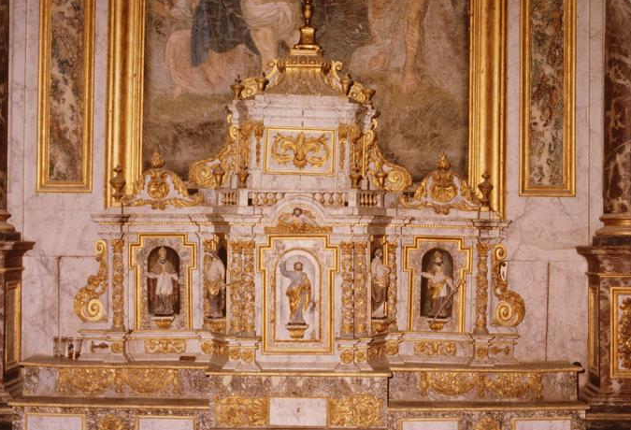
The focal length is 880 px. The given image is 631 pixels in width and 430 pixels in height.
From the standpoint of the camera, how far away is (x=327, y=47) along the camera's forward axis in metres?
8.93

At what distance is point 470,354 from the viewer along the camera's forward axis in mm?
8332

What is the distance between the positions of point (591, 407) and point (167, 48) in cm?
534

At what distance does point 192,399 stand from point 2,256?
2162 mm

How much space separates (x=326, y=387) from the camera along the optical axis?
7656 mm

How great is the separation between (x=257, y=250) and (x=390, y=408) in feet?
5.88

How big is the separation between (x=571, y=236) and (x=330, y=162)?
264 centimetres

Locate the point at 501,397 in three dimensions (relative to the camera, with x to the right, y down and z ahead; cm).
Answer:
(168, 165, 798)

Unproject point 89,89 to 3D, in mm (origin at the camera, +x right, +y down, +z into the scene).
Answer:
(-2235, -1242, 8716)

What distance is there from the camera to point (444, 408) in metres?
7.64

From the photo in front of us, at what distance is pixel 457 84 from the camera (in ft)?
29.2

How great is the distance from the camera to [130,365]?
7948 millimetres

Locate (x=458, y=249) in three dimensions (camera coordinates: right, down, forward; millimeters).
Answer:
(1355, 323, 8376)

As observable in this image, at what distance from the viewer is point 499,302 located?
27.6 feet

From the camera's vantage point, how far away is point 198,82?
8.87 meters

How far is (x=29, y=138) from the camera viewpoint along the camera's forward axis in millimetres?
8725

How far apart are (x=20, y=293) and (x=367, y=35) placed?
4280 mm

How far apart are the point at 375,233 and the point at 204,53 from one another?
8.46ft
